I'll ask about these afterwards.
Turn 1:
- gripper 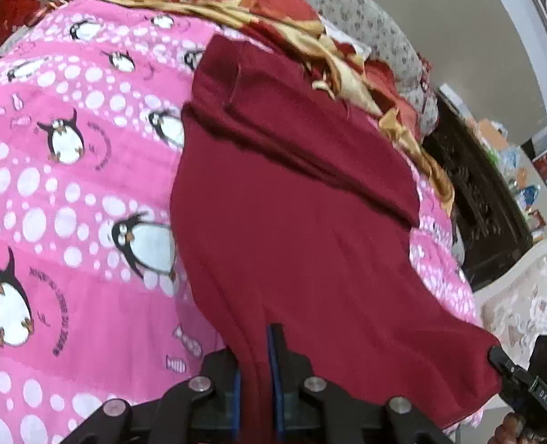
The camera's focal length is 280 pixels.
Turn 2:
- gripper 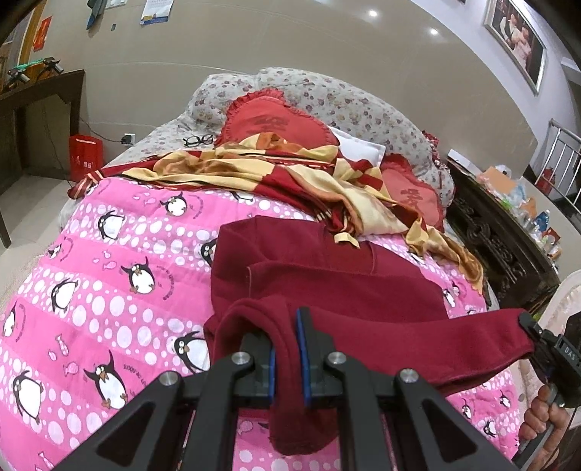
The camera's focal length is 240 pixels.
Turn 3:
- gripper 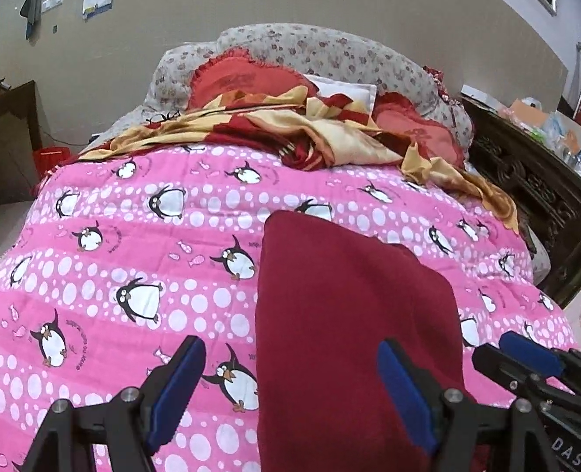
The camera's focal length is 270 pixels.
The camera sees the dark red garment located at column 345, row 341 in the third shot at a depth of 7 inches.
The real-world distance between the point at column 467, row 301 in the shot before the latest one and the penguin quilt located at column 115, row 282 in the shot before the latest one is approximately 32 inches.
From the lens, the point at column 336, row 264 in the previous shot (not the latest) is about 14 inches away.
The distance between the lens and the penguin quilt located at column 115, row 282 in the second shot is 9 inches.
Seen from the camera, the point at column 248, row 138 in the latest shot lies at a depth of 17 inches.
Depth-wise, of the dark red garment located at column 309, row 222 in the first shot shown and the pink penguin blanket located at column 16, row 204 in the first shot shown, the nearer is the pink penguin blanket.
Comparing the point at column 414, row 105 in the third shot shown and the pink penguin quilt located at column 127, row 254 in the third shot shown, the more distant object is the point at column 414, row 105 in the third shot shown.
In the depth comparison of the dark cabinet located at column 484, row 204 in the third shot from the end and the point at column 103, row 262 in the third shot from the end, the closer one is the point at column 103, row 262 in the third shot from the end.
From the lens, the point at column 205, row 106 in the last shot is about 25 inches away.
